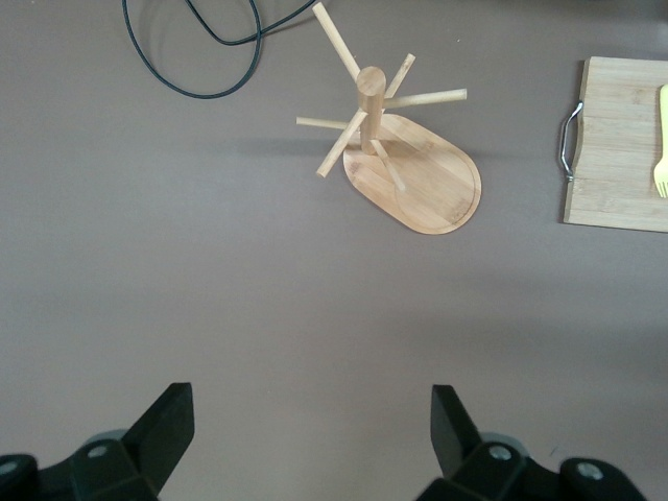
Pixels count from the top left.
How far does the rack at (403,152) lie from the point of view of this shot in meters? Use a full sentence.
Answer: In this image, the depth of the rack at (403,152) is roughly 0.608 meters.
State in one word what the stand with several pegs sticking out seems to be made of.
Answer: Wood
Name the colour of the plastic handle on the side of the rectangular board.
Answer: The handle is silver metal, not plastic.
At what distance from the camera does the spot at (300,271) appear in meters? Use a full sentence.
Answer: In camera coordinates, the spot at (300,271) has a depth of 0.640 meters.
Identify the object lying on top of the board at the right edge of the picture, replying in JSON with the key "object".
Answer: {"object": "yellow fork"}
